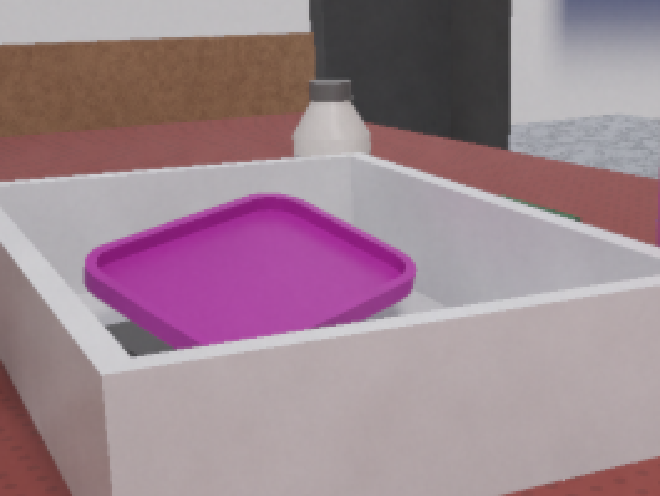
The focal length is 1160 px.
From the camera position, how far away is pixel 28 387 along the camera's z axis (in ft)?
1.77

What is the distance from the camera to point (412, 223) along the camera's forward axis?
71.7 cm

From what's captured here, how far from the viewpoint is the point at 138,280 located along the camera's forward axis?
2.020 feet

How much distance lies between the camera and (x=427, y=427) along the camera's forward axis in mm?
422

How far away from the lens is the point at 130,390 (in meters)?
0.38

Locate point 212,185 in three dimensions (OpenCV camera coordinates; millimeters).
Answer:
(-74, -40, 760)

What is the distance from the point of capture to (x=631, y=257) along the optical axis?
51.2 cm

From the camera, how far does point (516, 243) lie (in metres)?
0.60

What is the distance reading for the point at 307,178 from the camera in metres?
0.78
